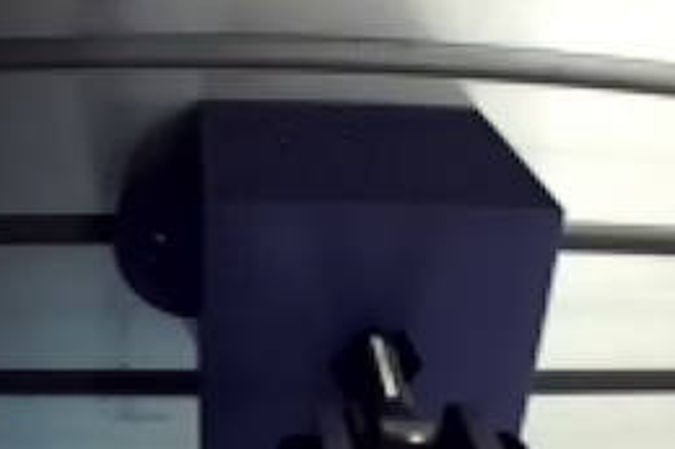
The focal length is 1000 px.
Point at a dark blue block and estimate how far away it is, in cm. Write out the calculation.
Location: (382, 219)
Endpoints: (203, 309), (543, 305)
Apparent span = sqrt((543 - 203)^2 + (309 - 305)^2) = 340 px
Real span: about 7.3 cm
Depth = focal length * real span / apparent span = 1000 * 7.3 / 340 = 21.5 cm
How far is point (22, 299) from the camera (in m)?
0.283
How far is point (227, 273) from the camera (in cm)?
20.2
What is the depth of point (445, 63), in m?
0.258
